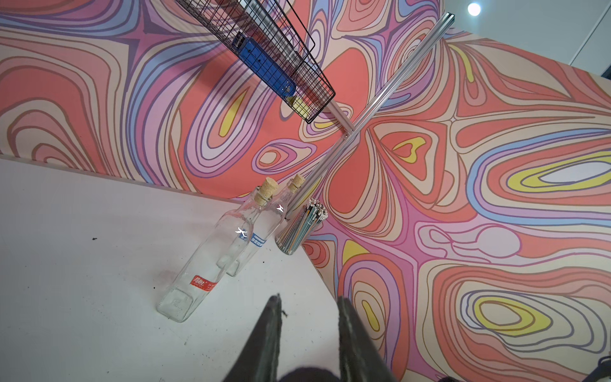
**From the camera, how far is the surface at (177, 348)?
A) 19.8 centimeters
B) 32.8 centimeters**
B) 32.8 centimeters

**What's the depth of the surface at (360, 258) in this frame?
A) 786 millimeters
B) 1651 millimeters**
A) 786 millimeters

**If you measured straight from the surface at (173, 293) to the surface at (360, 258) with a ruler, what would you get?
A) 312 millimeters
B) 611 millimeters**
B) 611 millimeters

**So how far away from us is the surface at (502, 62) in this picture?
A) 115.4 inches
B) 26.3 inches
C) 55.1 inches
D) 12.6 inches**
B) 26.3 inches

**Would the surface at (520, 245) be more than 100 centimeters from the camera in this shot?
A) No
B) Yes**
A) No

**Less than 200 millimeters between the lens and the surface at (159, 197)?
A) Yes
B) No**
B) No

